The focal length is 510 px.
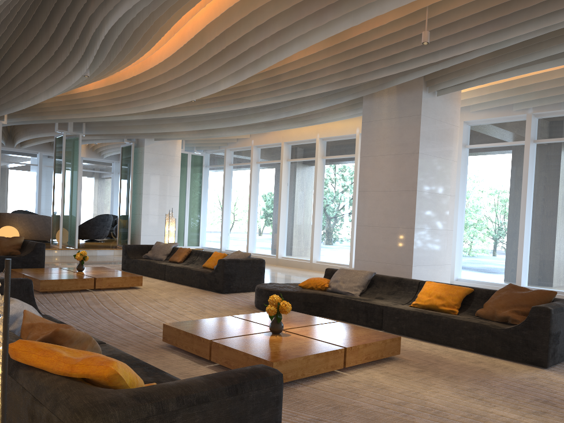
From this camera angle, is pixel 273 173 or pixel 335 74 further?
pixel 273 173

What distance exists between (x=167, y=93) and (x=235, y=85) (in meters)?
1.45

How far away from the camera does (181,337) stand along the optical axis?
461 centimetres

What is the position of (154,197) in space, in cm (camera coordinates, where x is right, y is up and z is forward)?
(-389, 41, 1580)

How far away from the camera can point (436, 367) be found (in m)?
4.51

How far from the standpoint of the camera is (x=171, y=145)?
16168 mm

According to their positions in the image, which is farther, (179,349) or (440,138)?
(440,138)

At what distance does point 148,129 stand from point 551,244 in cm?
1040

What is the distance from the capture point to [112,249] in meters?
15.2

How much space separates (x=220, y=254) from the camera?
31.2 ft

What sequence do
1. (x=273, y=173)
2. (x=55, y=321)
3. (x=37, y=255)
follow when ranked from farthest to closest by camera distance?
(x=273, y=173), (x=37, y=255), (x=55, y=321)

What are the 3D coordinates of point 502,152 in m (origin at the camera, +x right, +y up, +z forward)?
(4.37, 1.17, 10.09)

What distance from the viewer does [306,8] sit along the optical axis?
240 inches

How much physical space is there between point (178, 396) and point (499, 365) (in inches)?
147

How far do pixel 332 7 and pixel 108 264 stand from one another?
28.7 ft

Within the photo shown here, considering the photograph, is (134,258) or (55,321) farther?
(134,258)

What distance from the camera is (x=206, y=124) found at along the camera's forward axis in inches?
513

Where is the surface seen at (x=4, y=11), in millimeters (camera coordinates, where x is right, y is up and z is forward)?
(-3637, 2625, 6990)

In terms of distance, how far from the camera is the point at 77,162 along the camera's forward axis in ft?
48.2

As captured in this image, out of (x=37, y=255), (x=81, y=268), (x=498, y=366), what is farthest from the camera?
(x=37, y=255)

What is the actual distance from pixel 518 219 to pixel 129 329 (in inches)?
300

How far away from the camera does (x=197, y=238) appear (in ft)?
57.1

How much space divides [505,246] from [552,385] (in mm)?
6267
